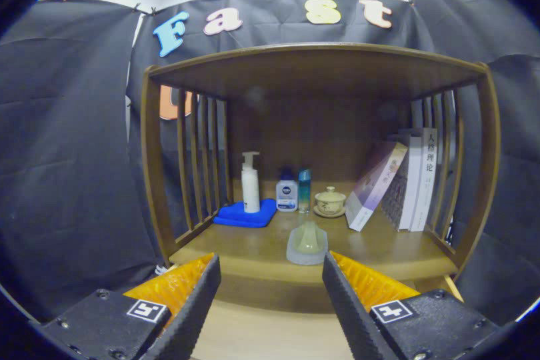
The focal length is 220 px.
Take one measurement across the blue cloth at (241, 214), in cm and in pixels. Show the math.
Actual span: about 15.8 cm
Endpoints: (215, 218), (275, 211)
Span in pixels = sqrt((275 - 215)^2 + (218 - 211)^2) = 60 px
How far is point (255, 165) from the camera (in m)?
0.64
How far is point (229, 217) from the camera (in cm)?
52.0
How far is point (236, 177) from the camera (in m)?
0.65
